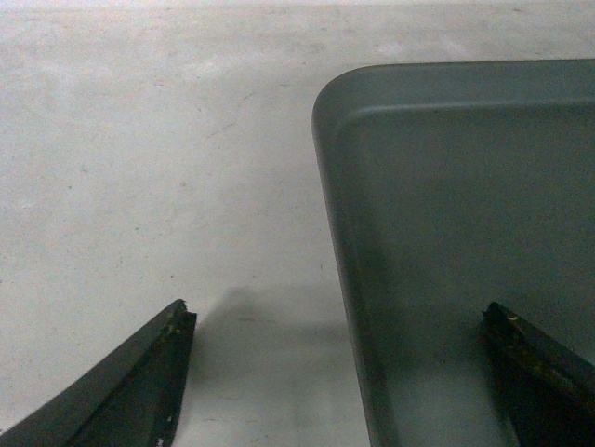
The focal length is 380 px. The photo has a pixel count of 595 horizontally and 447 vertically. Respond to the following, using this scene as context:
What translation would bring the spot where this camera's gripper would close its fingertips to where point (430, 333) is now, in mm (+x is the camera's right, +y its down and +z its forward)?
(26, 5, 2)

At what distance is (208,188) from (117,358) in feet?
0.234

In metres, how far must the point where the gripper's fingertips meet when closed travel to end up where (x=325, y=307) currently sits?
0.009

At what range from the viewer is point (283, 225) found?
125 millimetres

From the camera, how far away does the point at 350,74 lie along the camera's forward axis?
5.82 inches

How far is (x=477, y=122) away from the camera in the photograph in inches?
6.26

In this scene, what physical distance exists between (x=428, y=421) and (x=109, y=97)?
17.4 centimetres

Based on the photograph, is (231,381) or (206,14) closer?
(231,381)

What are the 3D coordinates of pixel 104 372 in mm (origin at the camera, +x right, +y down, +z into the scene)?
(-40, 28, 74)

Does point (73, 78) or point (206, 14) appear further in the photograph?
point (206, 14)

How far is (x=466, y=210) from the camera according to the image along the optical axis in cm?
13.0

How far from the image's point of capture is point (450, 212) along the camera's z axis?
0.424 ft

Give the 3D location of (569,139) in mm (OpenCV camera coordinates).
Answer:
(112, -39, 157)

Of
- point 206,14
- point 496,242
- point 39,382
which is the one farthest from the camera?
point 206,14

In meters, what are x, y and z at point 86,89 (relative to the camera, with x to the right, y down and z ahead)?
(-0.098, -0.064, 0.167)

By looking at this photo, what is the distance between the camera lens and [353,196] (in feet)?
0.431

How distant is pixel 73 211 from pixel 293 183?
0.249ft

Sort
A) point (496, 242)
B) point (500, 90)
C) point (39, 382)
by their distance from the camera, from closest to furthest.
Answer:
point (39, 382), point (496, 242), point (500, 90)

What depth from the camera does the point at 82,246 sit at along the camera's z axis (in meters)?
0.119

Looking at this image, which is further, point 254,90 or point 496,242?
point 254,90

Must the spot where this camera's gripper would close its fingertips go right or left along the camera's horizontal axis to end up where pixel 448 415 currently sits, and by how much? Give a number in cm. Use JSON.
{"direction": "right", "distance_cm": 2.7}

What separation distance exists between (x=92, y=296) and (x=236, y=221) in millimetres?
48

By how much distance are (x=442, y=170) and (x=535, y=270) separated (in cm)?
4.7

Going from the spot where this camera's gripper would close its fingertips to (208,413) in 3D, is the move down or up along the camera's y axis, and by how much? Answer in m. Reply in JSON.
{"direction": "down", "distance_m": 0.023}

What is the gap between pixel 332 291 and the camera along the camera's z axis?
0.112 m

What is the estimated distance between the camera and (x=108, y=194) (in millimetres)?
132

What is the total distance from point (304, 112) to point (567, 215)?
10.9cm
